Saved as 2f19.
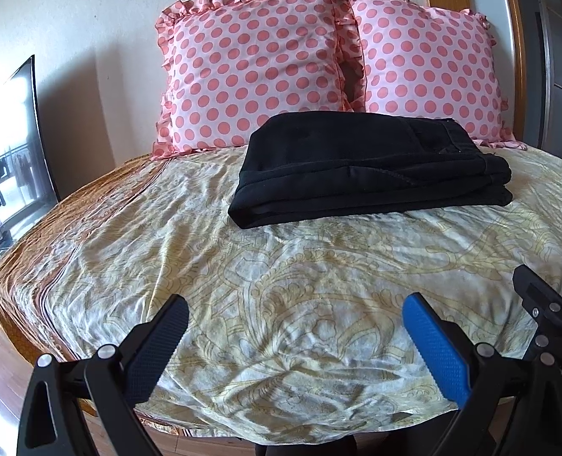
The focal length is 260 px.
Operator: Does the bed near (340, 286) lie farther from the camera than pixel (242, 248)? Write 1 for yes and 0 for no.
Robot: 0
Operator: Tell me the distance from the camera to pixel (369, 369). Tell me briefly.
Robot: 133 mm, roughly.
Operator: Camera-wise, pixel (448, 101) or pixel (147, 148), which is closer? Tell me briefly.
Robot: Going with pixel (448, 101).
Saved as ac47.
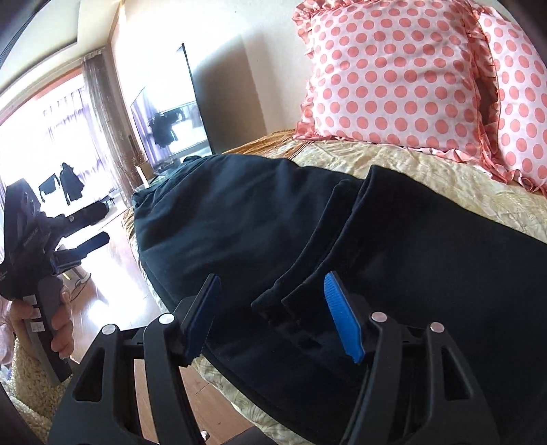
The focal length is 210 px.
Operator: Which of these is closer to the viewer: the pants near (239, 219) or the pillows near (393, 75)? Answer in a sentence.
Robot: The pants are in front.
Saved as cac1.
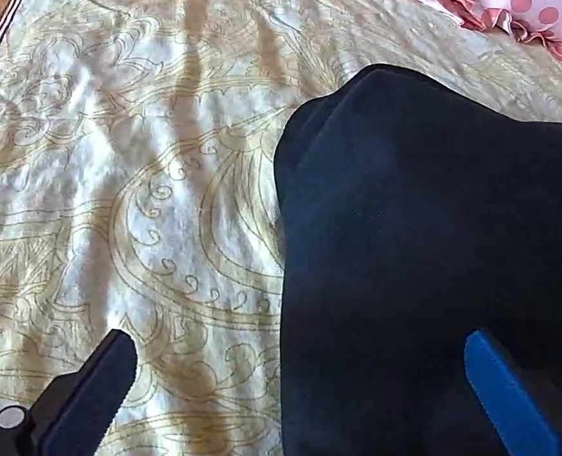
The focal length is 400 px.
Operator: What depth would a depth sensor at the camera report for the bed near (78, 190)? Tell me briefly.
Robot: Depth: 163 mm.
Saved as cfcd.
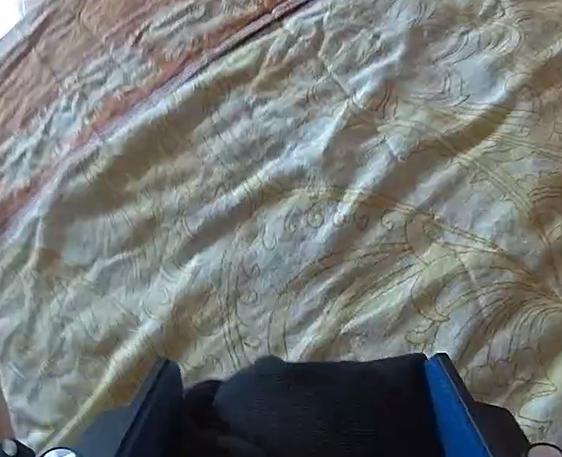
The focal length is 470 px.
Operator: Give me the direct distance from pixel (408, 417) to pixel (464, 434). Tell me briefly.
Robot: Close to 26 mm.
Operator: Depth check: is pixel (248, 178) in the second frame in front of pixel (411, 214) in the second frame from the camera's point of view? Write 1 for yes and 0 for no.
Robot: 0
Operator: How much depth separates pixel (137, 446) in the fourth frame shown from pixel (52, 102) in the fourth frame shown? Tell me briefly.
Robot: Roughly 238 mm.
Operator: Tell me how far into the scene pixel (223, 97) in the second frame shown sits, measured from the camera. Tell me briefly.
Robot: Approximately 839 mm.
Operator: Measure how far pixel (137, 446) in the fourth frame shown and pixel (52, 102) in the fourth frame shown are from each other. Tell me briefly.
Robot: About 310 mm apart.
